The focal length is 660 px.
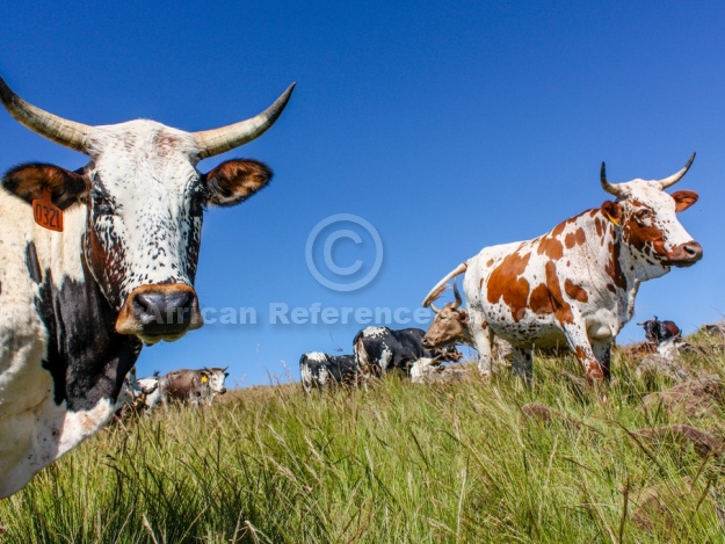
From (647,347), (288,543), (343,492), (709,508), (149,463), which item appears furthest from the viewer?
(647,347)

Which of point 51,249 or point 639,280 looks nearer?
point 51,249

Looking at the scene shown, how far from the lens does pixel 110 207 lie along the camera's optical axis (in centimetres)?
300

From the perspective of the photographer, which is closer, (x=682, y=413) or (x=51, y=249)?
(x=51, y=249)

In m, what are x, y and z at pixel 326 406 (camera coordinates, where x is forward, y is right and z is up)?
(5.49, -0.30, -1.12)

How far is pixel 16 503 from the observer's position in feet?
12.6

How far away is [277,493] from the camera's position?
339cm

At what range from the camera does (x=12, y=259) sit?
9.35 ft

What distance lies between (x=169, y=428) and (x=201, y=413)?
0.64 metres

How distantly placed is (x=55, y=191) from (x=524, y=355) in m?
6.79

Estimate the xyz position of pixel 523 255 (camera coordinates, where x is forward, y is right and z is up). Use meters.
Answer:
(8.18, 1.99, 0.20)

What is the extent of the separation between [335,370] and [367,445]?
15.0 metres

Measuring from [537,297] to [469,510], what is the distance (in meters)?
5.06

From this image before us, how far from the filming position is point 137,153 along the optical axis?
10.3 ft

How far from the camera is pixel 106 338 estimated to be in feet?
10.2

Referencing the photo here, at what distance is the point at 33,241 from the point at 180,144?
2.76 ft

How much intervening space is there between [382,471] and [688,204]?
5294mm

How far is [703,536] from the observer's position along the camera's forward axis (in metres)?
2.42

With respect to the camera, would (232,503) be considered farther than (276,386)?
No

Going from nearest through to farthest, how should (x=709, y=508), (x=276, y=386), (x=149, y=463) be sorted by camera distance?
(x=709, y=508) → (x=149, y=463) → (x=276, y=386)

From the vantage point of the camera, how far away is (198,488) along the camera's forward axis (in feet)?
12.6

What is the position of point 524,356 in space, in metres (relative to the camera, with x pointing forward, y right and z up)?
(8.68, 2.13, -1.11)

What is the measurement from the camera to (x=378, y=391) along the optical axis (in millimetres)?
7220
